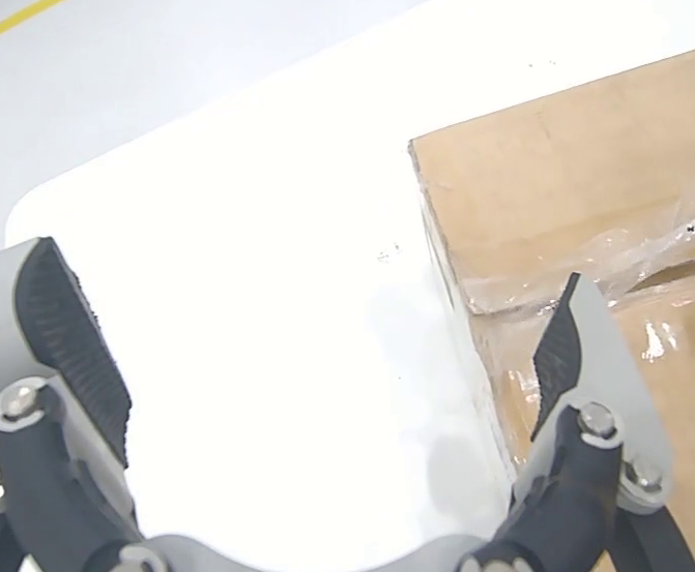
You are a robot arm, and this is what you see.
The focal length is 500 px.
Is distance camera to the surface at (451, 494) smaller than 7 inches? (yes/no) no
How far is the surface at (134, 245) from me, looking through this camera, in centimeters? roughly 51.7 centimeters
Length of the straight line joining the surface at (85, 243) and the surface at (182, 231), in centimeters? roughly 12.4 centimeters
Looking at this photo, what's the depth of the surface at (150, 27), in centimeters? roughly 168.0 centimeters
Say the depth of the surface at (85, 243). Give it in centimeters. roughly 53.4 centimeters
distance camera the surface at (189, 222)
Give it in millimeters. roughly 512 millimeters
